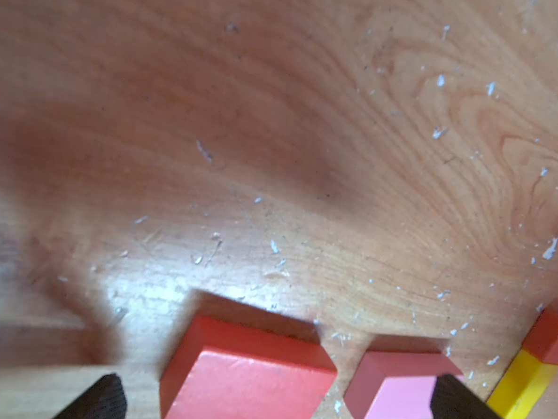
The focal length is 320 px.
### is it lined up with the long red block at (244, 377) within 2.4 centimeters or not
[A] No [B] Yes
B

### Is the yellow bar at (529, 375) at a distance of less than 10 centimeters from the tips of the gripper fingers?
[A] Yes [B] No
B

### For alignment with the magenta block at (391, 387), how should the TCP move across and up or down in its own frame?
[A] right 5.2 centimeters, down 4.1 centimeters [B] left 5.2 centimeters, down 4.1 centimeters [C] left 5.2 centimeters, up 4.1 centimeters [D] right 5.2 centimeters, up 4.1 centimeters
A

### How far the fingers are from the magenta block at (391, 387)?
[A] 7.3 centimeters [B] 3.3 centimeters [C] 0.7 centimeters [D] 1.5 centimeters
A

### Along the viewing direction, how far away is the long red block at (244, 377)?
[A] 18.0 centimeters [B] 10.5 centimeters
B

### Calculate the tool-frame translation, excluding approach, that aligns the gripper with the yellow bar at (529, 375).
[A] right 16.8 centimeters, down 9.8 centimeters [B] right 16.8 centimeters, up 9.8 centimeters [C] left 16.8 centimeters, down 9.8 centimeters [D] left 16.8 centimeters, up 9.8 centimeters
A

